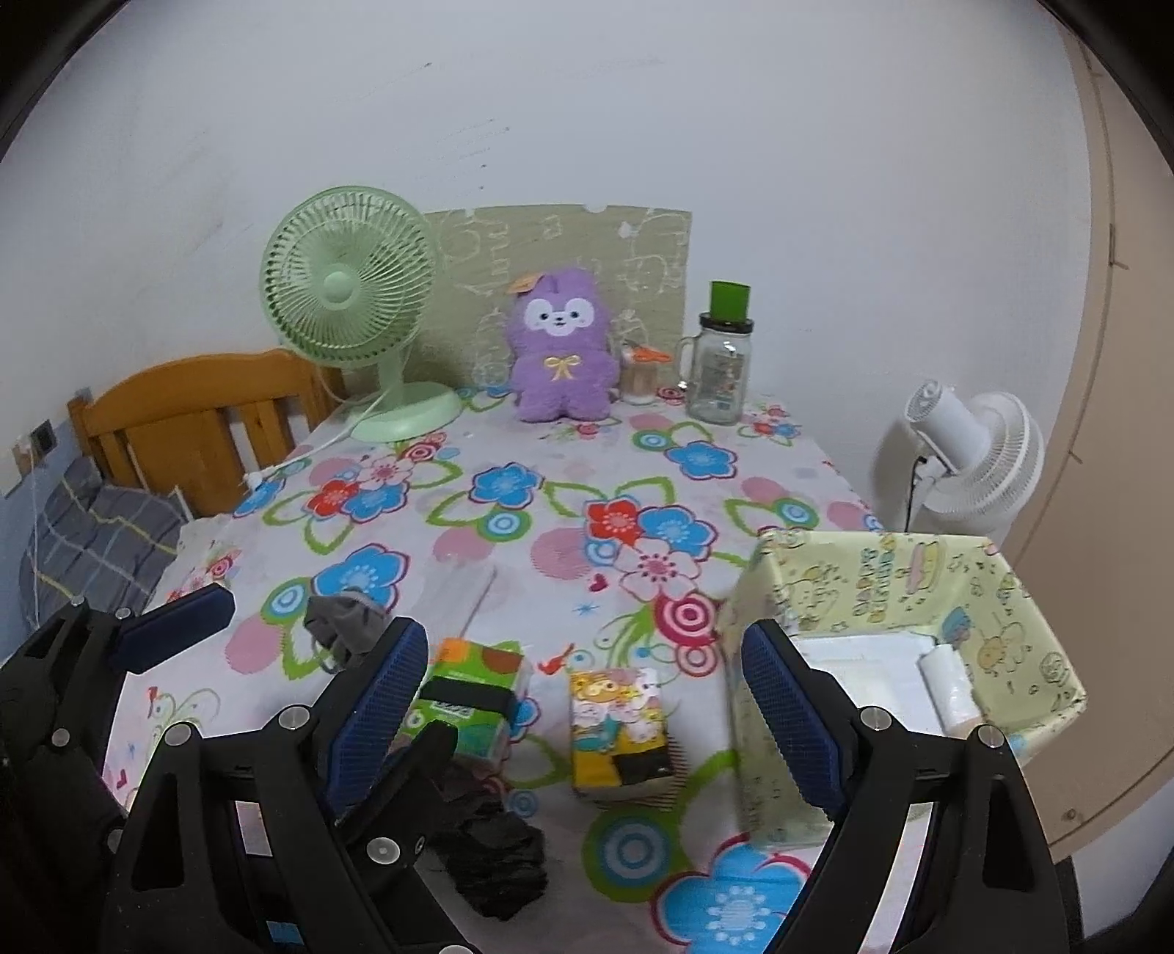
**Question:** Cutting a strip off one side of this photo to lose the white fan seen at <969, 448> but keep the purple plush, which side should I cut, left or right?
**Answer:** right

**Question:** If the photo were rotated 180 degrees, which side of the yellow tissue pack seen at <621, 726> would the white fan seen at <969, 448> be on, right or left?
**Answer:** left

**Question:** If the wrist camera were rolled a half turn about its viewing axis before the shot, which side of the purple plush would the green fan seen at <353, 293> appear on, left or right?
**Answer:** right

